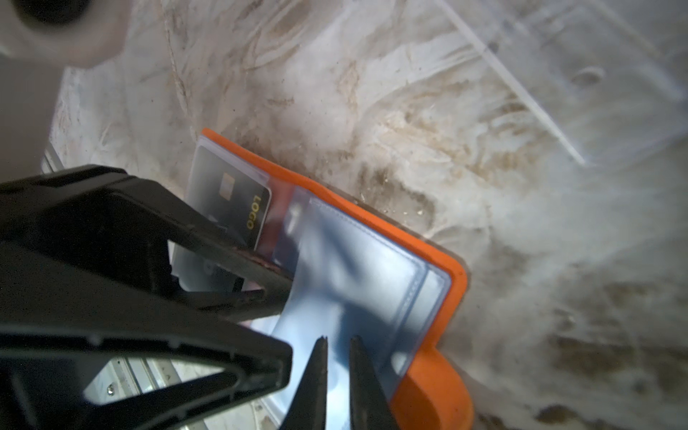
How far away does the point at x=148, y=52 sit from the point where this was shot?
19.7 centimetres
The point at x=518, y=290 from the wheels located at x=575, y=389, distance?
Not in this picture
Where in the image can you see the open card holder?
x=442, y=267
